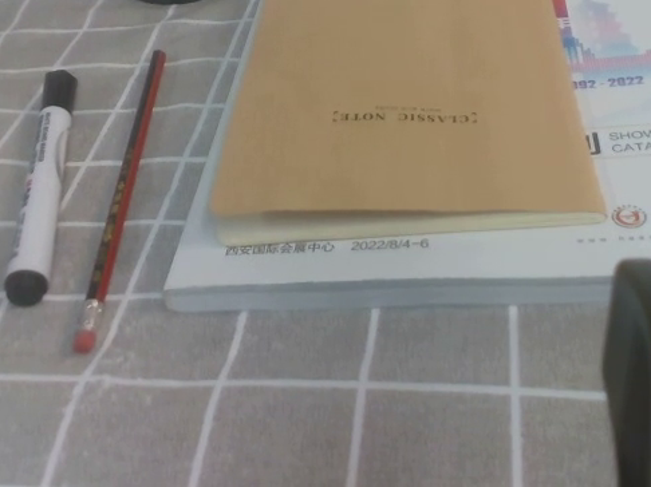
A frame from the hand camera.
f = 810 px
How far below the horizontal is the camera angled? 46°
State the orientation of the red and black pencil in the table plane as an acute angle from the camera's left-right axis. 90°
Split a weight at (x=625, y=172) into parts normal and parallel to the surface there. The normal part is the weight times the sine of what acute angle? 90°
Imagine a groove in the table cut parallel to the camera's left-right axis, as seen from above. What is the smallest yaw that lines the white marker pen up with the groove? 82°
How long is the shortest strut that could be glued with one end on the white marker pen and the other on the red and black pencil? 15mm
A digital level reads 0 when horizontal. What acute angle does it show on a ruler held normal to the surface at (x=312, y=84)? 87°
